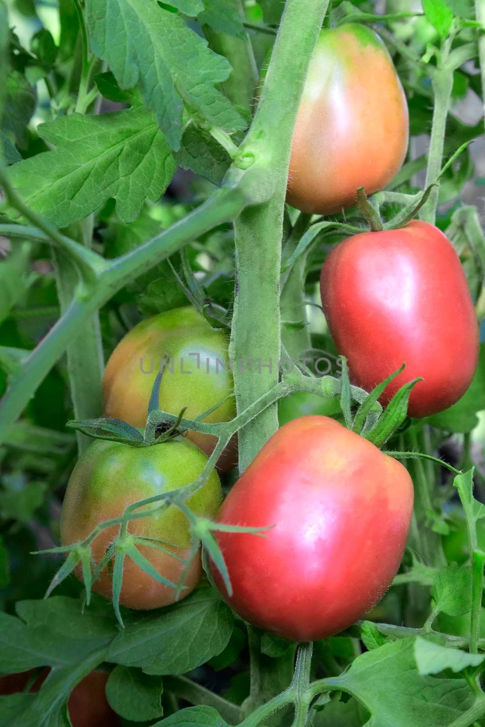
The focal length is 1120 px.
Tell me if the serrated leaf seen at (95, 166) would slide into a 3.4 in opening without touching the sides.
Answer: Yes
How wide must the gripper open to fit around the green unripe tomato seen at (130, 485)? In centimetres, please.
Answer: About 6.6 cm
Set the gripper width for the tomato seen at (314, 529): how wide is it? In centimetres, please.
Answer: About 6.8 cm
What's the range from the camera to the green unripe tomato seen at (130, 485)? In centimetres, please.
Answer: About 44.6 cm
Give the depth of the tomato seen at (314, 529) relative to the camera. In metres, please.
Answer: About 0.403 m
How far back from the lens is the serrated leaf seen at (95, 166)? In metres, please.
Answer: About 0.457 m
